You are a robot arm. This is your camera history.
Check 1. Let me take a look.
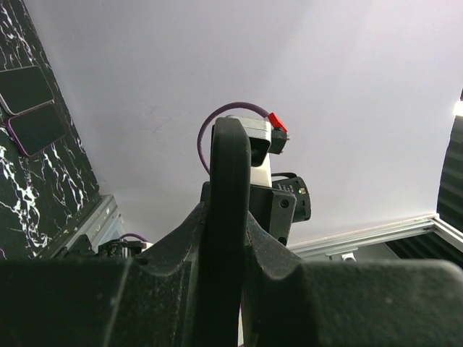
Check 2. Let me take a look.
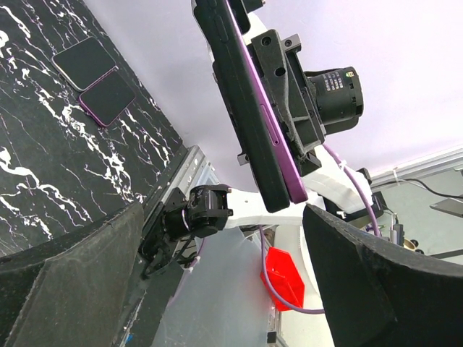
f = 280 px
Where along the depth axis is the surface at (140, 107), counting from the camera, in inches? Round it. Around 26 in.
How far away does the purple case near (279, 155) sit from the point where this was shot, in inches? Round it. Around 5 in.
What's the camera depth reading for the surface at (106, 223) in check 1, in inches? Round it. Around 29 in.
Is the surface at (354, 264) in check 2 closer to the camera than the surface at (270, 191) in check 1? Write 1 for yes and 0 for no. 1
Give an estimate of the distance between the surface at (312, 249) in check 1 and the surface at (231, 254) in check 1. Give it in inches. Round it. Around 33 in.
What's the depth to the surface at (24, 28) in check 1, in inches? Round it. Around 23 in.
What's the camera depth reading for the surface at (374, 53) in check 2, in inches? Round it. Around 23 in.
